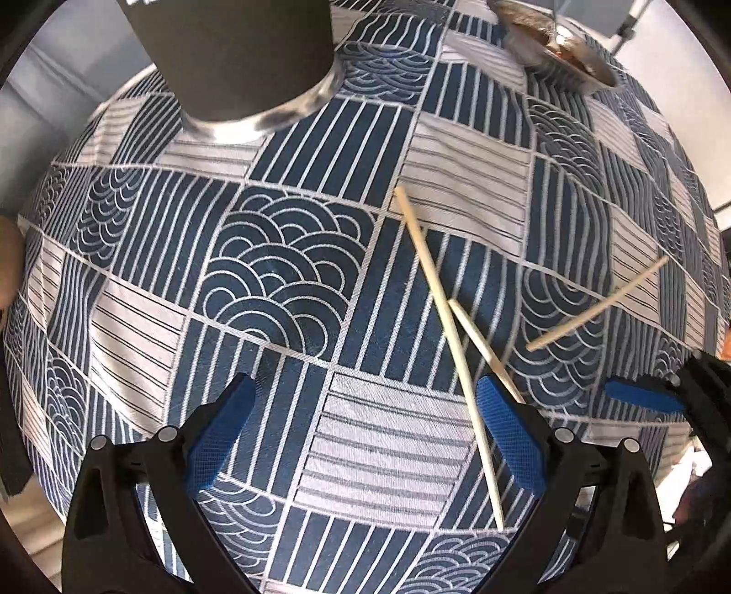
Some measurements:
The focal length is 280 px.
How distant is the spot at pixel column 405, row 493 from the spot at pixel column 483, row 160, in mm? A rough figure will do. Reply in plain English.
It comes to 196mm.
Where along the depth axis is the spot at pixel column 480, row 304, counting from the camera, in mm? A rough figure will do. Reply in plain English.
Somewhere near 136mm.
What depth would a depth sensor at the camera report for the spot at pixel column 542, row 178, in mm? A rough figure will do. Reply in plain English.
Depth: 145mm.
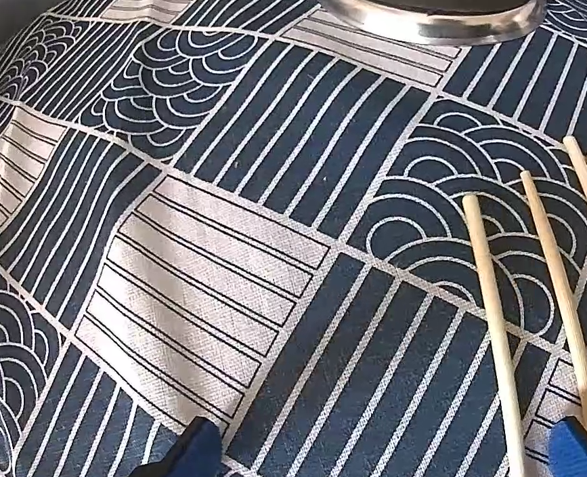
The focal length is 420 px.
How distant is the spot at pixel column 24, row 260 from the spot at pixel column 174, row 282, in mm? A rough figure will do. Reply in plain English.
It comes to 88mm.
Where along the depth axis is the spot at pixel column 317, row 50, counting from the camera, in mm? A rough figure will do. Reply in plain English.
Somewhere near 173mm.
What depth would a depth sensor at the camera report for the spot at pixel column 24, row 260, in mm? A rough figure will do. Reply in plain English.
Depth: 165mm.
